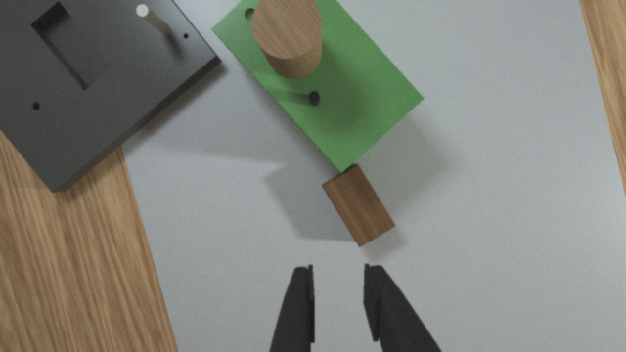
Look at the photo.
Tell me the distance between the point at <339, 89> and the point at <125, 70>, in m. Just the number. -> 0.18
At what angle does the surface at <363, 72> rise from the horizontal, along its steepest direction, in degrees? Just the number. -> 0
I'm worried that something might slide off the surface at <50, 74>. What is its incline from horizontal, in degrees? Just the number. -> 0
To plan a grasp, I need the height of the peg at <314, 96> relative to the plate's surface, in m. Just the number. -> 0.02
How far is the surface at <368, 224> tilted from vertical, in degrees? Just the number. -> 90
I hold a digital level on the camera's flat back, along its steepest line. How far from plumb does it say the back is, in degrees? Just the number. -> 87
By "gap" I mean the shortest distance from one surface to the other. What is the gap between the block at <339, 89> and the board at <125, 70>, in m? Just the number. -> 0.01
